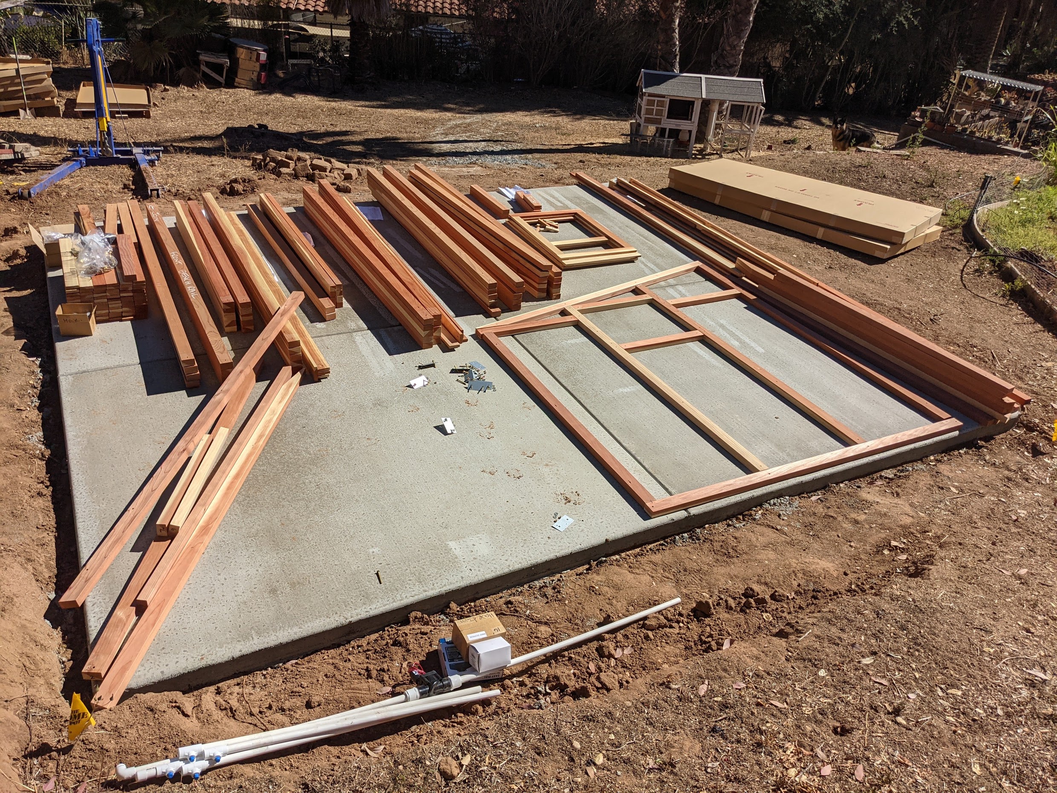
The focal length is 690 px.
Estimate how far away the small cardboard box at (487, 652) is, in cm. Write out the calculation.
Opposite edges: (468, 660), (511, 649)
Actual span ~ 27.5 cm
Span in pixels = sqrt((511 - 468)**2 + (660 - 649)**2) = 44 px
Depth = focal length * actual span / span in pixels = 690 * 27.5 / 44 = 431.2 cm
